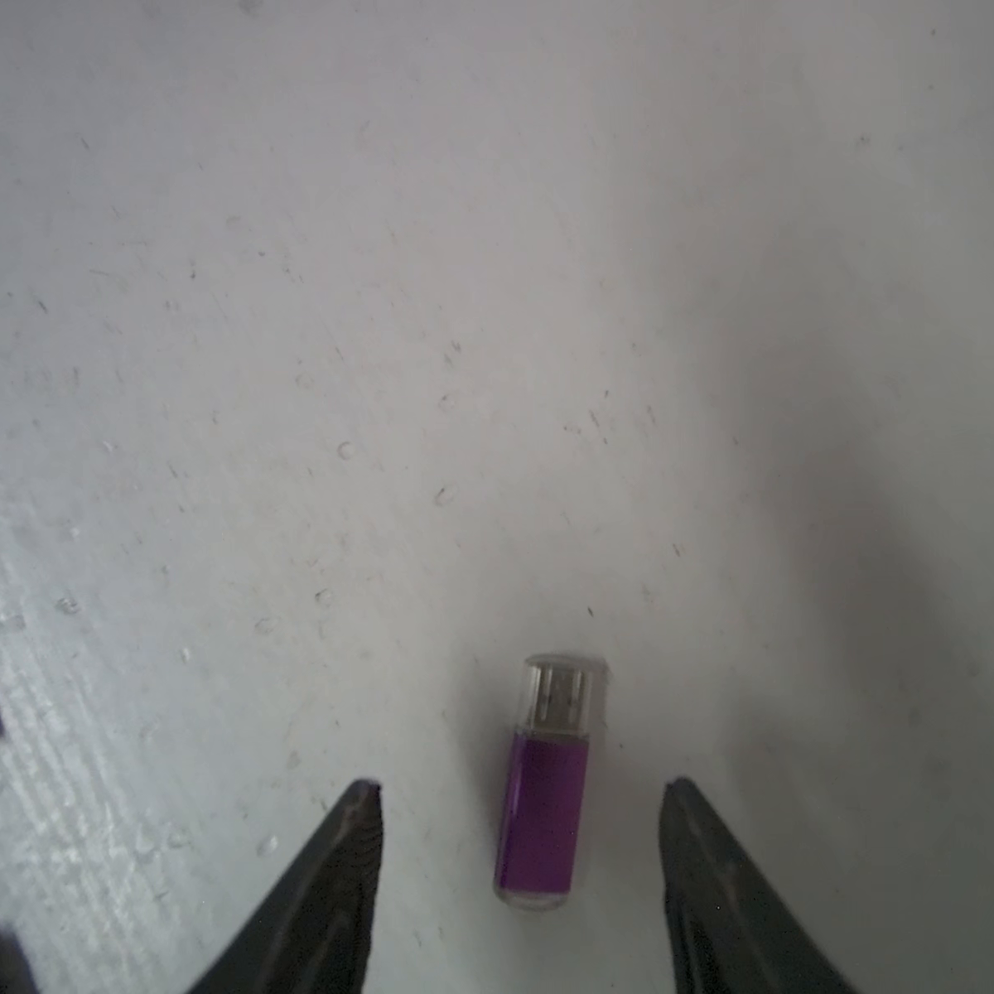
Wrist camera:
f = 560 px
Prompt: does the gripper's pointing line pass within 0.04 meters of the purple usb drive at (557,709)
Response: Yep.

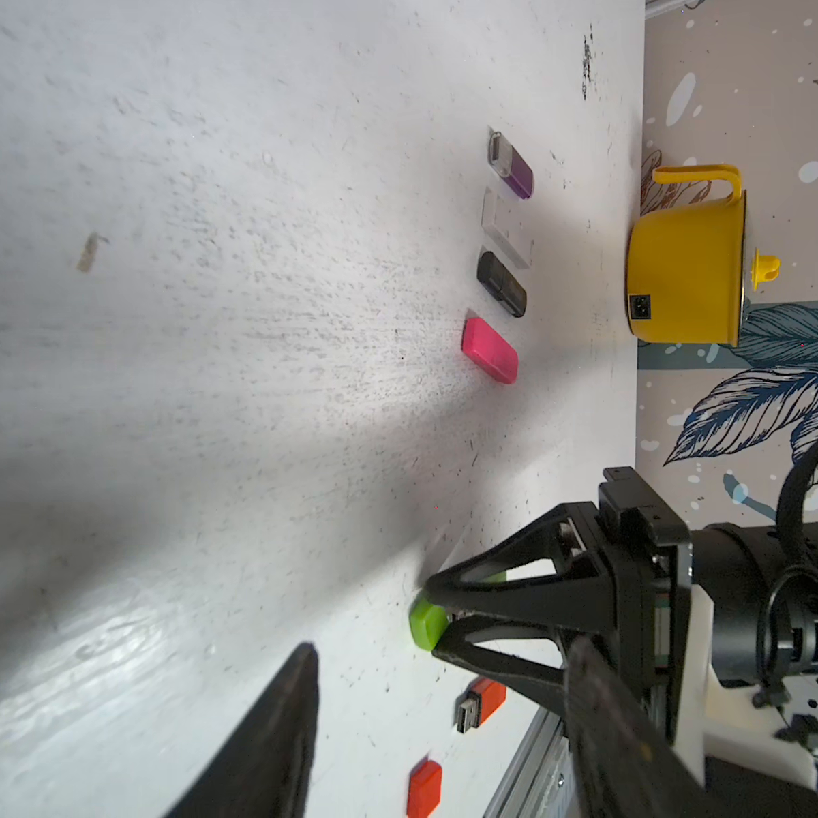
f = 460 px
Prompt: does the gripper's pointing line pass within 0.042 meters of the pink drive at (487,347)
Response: Yep.

